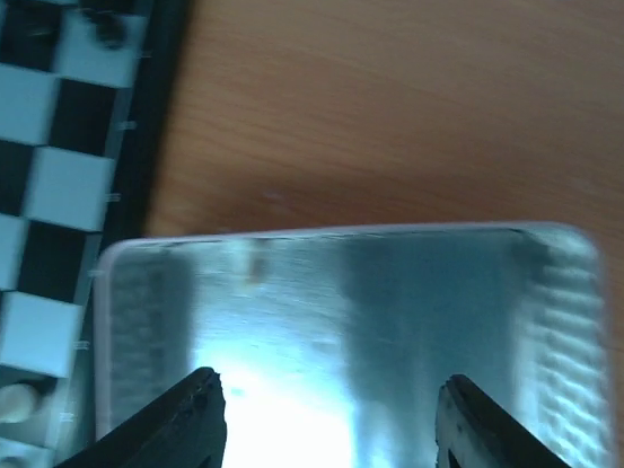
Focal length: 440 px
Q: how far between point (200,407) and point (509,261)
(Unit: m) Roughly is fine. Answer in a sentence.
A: I'd say 0.15 m.
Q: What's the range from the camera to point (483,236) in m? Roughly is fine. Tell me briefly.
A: About 0.19 m from the camera.
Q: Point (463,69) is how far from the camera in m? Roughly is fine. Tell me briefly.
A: Roughly 0.20 m from the viewpoint.
